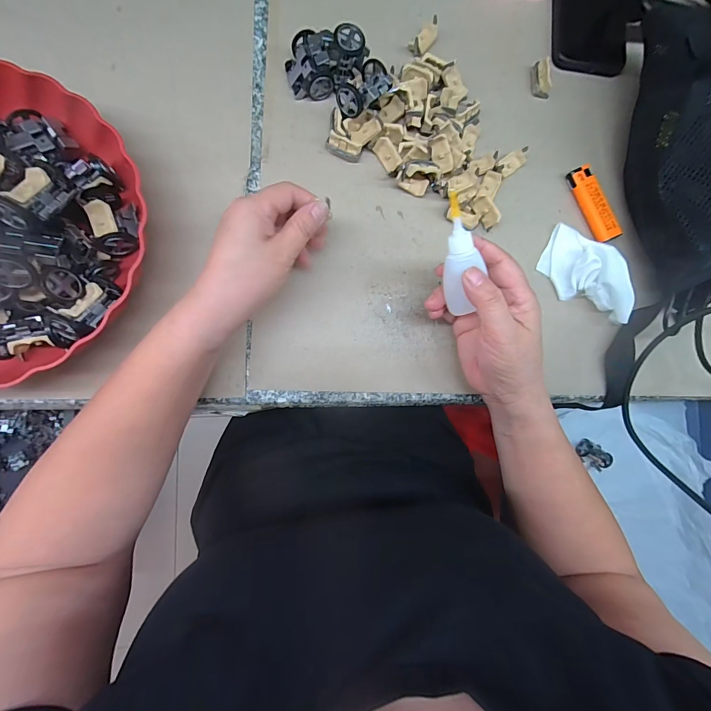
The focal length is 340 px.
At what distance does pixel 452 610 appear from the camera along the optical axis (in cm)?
17.9

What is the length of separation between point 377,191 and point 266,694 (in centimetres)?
35.7

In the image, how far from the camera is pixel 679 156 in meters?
0.30

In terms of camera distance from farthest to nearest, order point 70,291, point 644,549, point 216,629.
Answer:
point 644,549 → point 70,291 → point 216,629

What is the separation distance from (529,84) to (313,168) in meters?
0.25

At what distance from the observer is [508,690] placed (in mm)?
150

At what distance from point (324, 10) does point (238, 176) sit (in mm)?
199

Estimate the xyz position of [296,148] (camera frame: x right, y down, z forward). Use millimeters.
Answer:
(-57, -200, 326)

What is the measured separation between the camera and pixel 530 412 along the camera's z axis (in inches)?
10.63

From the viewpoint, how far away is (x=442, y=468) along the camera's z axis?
1.136ft

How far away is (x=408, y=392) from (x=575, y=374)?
0.17 meters

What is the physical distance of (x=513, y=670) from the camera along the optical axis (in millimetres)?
157

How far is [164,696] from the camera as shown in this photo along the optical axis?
0.14 m

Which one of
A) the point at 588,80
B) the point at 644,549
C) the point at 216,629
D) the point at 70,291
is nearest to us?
the point at 216,629

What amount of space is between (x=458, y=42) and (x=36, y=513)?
1.779 ft

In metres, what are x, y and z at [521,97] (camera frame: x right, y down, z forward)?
(0.177, -0.275, 0.357)

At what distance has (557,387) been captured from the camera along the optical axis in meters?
0.34

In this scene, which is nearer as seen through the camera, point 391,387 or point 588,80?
point 391,387

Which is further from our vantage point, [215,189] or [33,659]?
[215,189]

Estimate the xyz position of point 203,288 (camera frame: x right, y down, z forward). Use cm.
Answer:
(-10.0, -4.5, 22.6)

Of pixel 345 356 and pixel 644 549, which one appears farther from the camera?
pixel 644 549

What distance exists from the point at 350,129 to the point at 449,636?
0.39 m

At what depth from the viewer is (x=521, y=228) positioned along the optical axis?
0.34 meters
